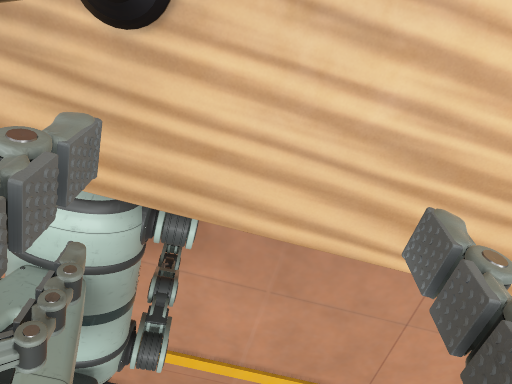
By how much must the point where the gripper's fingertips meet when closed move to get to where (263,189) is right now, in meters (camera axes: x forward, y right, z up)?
(0.408, 0.008, 0.003)

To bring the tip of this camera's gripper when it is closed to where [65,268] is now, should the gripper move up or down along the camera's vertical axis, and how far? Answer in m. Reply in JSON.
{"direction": "down", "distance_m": 0.047}

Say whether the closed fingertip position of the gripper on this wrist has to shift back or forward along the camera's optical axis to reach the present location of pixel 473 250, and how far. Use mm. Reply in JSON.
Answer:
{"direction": "back", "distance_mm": 23}

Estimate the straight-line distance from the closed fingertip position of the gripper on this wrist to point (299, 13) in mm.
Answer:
362

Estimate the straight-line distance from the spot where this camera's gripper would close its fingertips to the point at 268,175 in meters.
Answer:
0.398

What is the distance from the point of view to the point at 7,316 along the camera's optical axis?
641mm

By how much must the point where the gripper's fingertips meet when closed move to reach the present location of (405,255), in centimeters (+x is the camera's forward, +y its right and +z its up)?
(0.5, 5.3, -2.4)

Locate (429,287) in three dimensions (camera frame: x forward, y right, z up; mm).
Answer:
(137, 57, -31)

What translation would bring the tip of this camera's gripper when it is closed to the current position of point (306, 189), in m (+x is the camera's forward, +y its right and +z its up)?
(0.405, 0.065, 0.003)

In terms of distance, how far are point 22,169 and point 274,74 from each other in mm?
412

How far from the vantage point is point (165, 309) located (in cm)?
105.4

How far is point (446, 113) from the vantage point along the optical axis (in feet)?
1.634

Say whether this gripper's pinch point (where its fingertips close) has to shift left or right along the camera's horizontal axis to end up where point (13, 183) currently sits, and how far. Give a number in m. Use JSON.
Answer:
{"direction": "left", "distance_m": 0.059}

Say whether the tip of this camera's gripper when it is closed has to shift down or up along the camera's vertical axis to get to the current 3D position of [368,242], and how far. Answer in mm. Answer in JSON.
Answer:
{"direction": "down", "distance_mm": 72}

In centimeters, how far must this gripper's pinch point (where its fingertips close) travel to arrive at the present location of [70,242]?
17.9

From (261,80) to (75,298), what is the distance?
1.068 ft

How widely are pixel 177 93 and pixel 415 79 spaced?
0.279m

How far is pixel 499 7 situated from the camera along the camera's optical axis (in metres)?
0.442

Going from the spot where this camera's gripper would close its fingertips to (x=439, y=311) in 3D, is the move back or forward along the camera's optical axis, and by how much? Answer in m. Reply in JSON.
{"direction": "back", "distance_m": 0.022}

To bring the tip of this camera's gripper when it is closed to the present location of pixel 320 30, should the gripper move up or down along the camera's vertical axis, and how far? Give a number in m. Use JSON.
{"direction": "up", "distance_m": 0.178}
